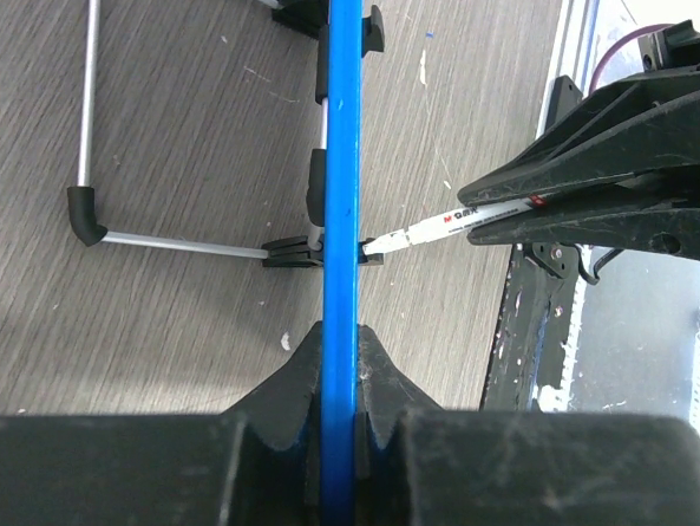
As for the spot at (x=39, y=11) and the spot at (x=455, y=77), the farther away is the spot at (x=455, y=77).
The straight-line distance between the spot at (x=145, y=121) and the spot at (x=515, y=344) is 0.34 metres.
The actual distance between the spot at (x=331, y=316) and the spot at (x=39, y=11) is close to 0.23 metres.
Seen from the camera, the spot at (x=331, y=316) lies at a depth of 0.09 metres.
